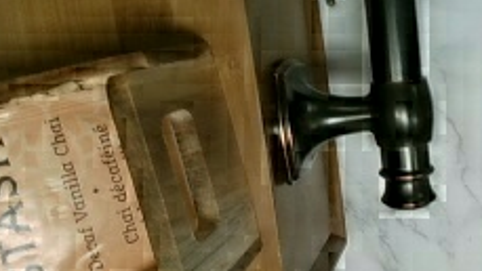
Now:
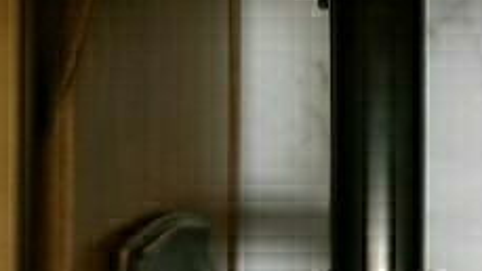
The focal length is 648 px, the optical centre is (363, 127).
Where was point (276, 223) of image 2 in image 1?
[348, 62]
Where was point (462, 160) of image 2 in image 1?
[460, 9]
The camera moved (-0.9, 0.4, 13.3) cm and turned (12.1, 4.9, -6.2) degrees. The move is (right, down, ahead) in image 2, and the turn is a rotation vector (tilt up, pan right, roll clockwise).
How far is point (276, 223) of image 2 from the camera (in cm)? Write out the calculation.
Same point in image 1: (348, 62)
Lens distortion: small
Without the rotation = (348, 62) rotated by (-12.1, -4.9, 6.2) degrees = (292, 195)
Parallax in y = 195 − 223 = -28 px
Pixels from centre = 195 − 127 = 68 px
Depth = (focal length × move down − pixels from centre × move ahead) ÷ parallax = (648 × 0.4 − 68 × 13.3) ÷ (-28) = (259.2 − 904.4) ÷ (-28) = -645.2 ÷ (-28) = 23.0 cm
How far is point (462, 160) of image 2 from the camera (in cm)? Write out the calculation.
Same point in image 1: (460, 9)
Lens distortion: small
Without the rotation = (460, 9) rotated by (-12.1, -4.9, 6.2) degrees = (407, 155)
Parallax in x = 407 − 462 = -55 px
Pixels from centre = 407 − 363 = 44 px
Depth = (focal length × move right − pixels from centre × move ahead) ÷ parallax = (648 × (-0.9) − 44 × 13.3) ÷ (-55) = (-583.2 − 585.2) ÷ (-55) = -1168.4 ÷ (-55) = 21.2 cm
